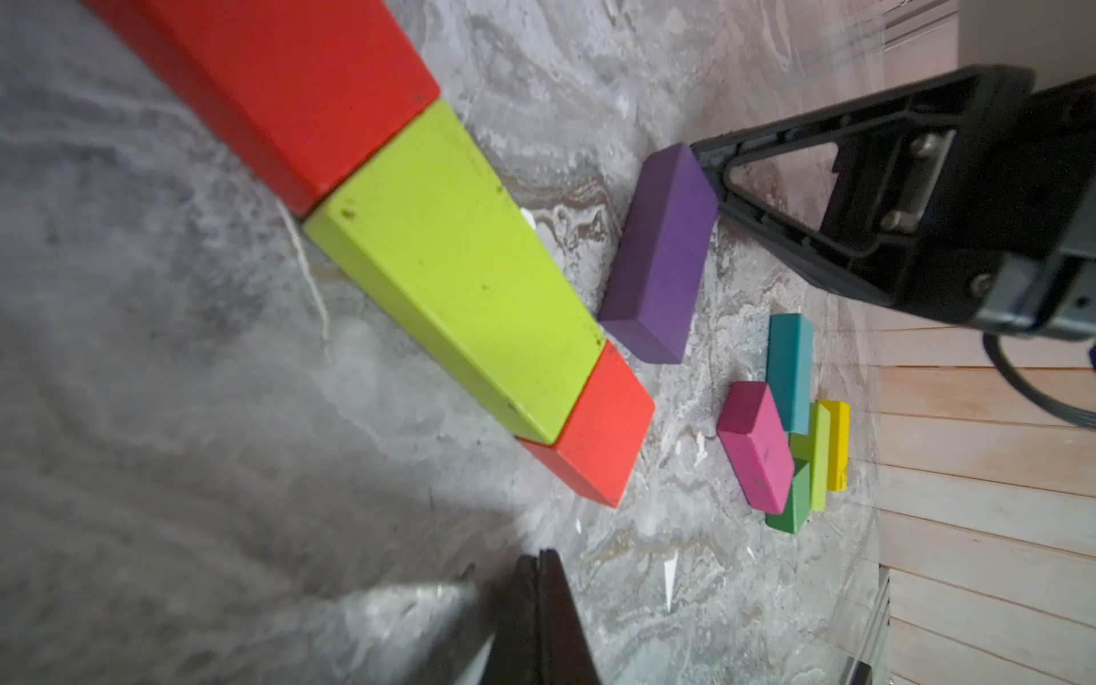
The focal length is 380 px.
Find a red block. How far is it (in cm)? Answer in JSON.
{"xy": [306, 79], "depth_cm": 5.2}
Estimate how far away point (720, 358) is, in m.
0.173
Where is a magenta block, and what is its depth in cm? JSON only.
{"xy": [751, 429], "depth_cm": 16.0}
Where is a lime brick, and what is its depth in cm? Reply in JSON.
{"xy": [420, 226], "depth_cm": 6.3}
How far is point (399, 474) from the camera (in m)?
0.076
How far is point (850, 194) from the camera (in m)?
0.135
